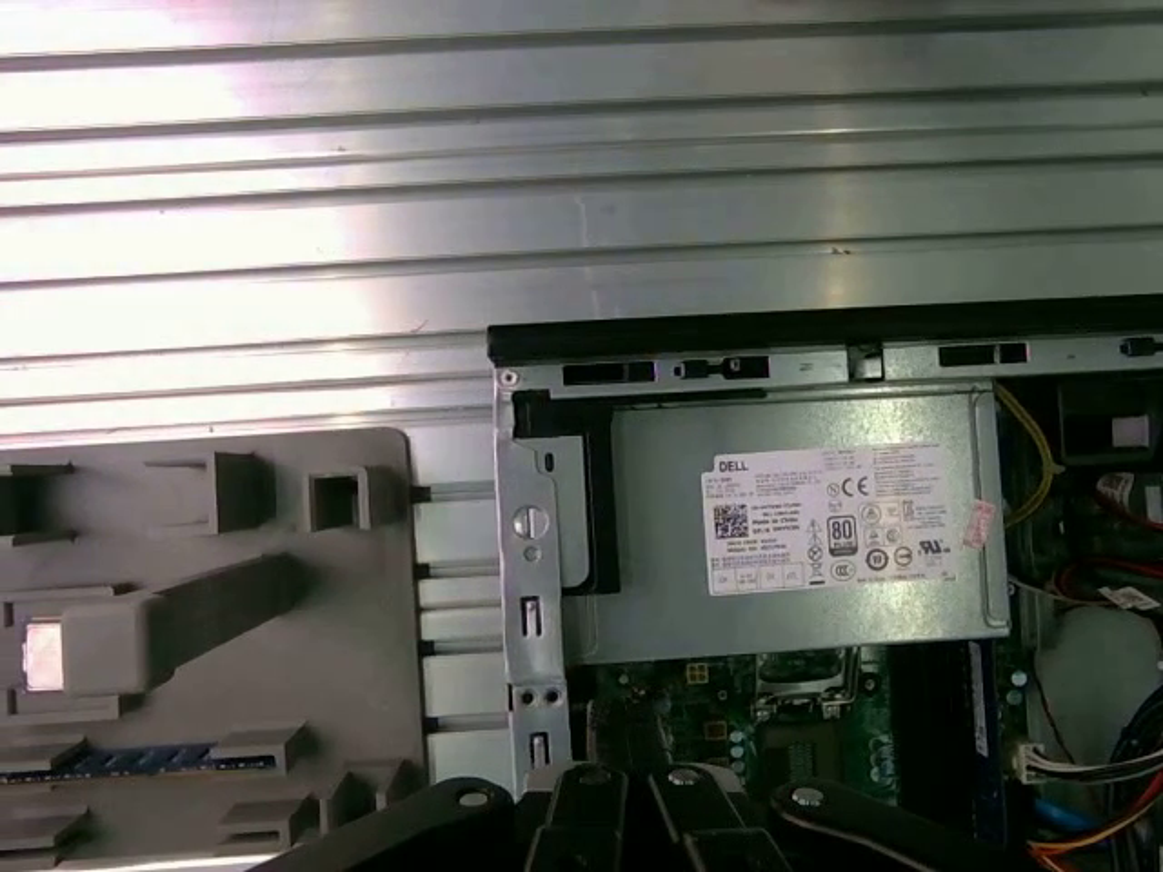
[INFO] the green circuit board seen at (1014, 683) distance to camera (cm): 35.3
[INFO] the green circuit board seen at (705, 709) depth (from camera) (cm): 35.5
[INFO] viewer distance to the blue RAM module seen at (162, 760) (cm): 34.5
